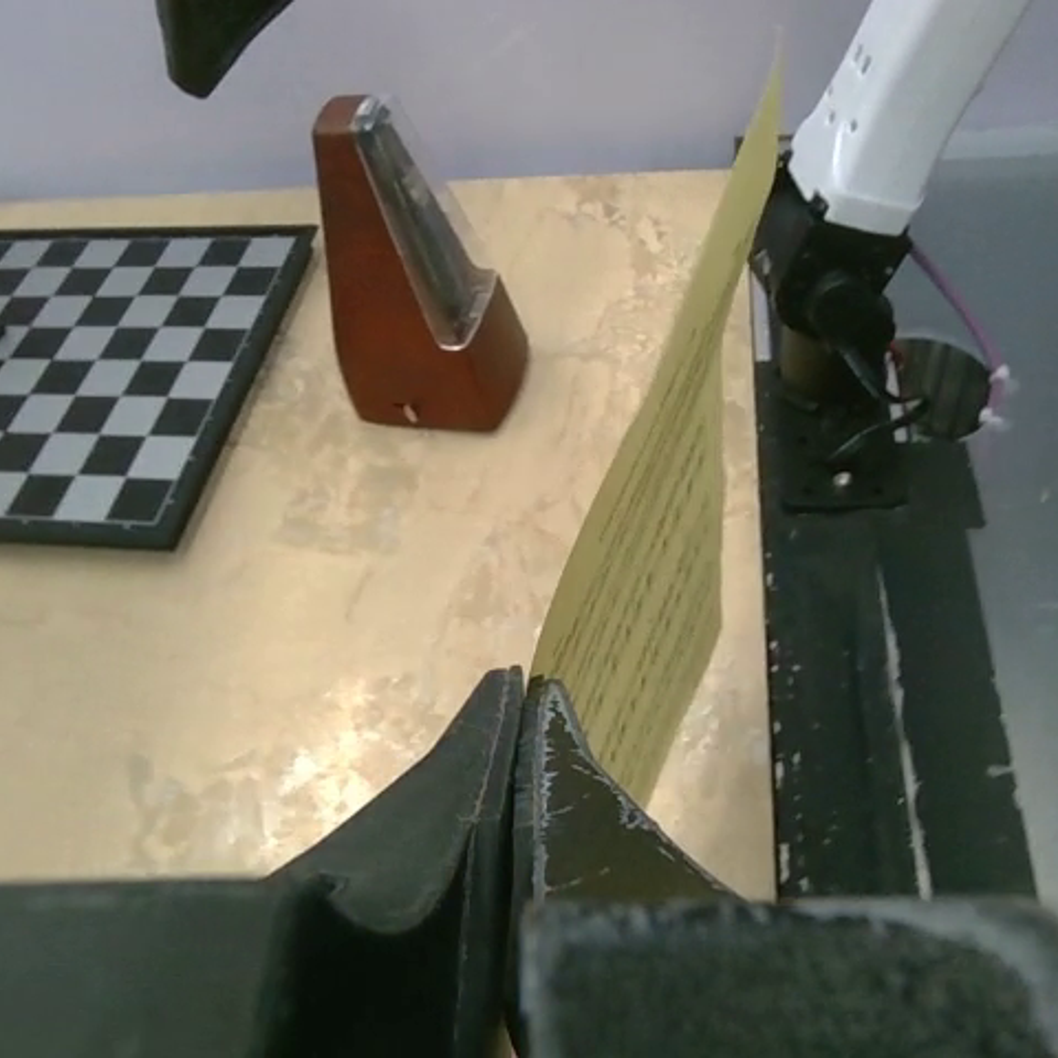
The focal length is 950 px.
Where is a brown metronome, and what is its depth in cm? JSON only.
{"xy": [426, 325], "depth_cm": 56.5}
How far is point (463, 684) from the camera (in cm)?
51.4
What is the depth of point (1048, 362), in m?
0.601
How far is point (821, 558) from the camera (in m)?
0.532
